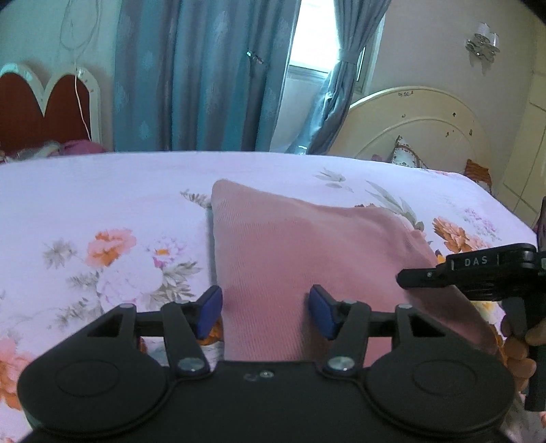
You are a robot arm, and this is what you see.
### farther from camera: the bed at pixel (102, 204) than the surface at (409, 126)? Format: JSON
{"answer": false}

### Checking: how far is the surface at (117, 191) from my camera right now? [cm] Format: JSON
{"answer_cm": 31.5}

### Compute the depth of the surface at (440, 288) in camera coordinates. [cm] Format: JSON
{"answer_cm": 17.3}

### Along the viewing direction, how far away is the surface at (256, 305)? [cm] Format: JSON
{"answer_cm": 15.9}

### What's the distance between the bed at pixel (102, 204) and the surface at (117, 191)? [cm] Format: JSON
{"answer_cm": 3.6}

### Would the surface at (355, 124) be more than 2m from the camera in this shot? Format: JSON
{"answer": false}

